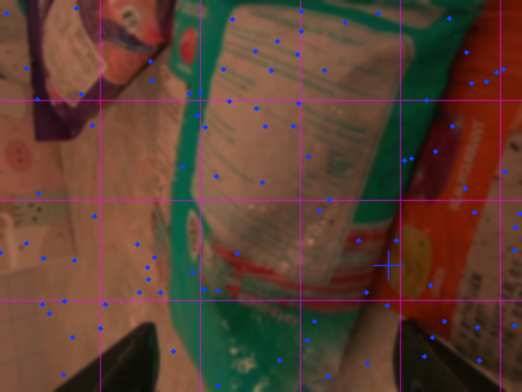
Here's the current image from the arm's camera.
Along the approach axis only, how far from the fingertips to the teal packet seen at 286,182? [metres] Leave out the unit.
0.009
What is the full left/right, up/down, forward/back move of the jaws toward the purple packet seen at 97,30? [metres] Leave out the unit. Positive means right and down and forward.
[-0.081, -0.066, 0.118]
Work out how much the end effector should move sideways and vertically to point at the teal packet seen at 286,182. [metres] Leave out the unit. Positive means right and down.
[0.001, -0.039]
